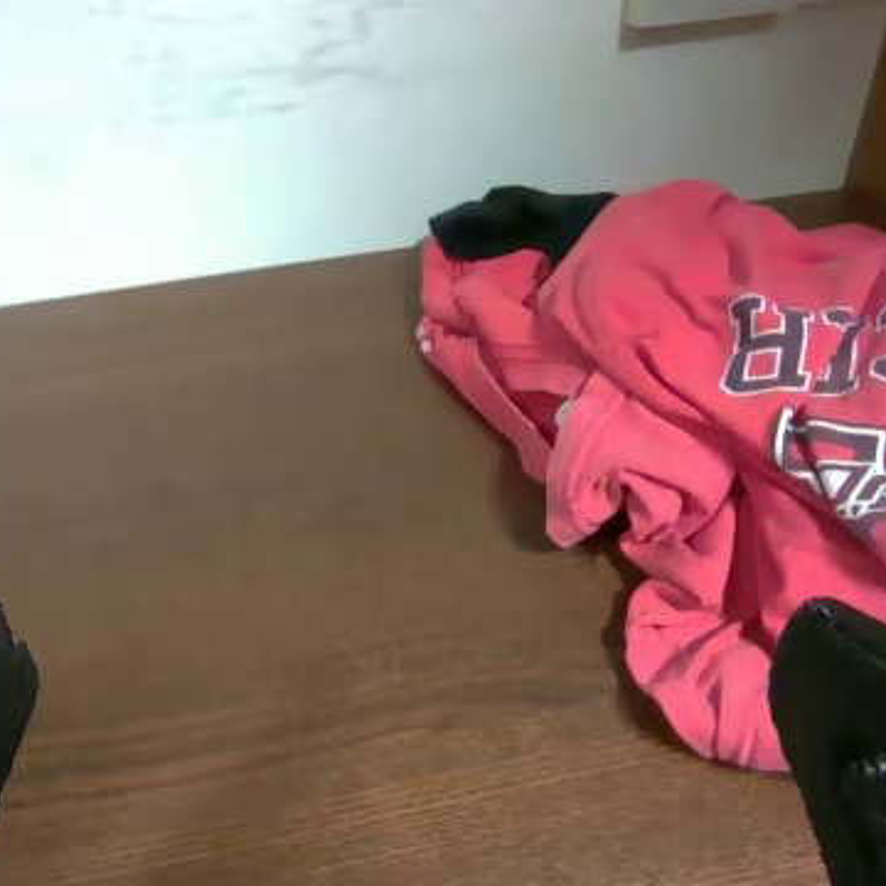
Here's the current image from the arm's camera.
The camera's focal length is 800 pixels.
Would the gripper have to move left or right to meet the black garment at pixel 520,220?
Right.

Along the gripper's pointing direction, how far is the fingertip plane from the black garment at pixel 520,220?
Approx. 17.1 inches.

